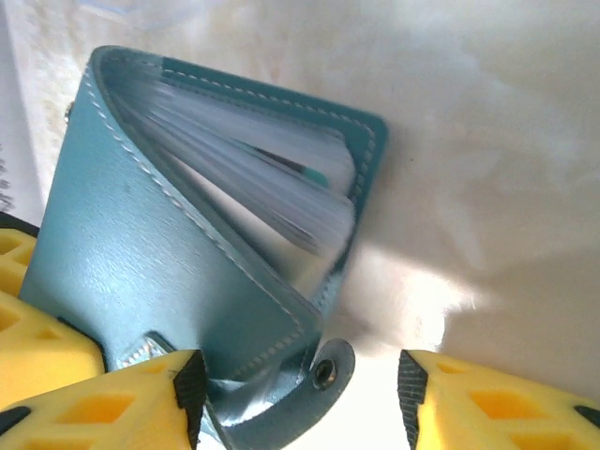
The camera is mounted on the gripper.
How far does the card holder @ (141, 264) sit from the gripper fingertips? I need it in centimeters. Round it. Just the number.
5
